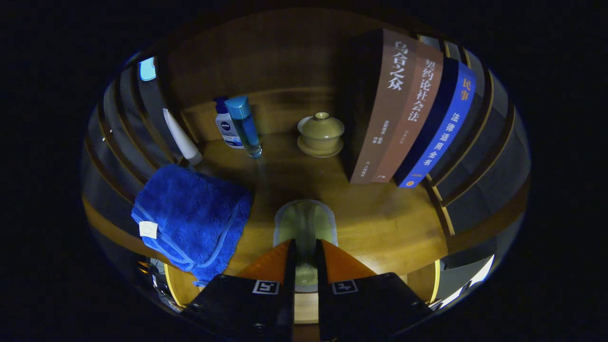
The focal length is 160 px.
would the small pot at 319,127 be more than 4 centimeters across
Yes
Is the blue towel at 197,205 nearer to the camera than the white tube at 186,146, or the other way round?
Closer: the blue towel
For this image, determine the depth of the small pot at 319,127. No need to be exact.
24 centimeters or so.
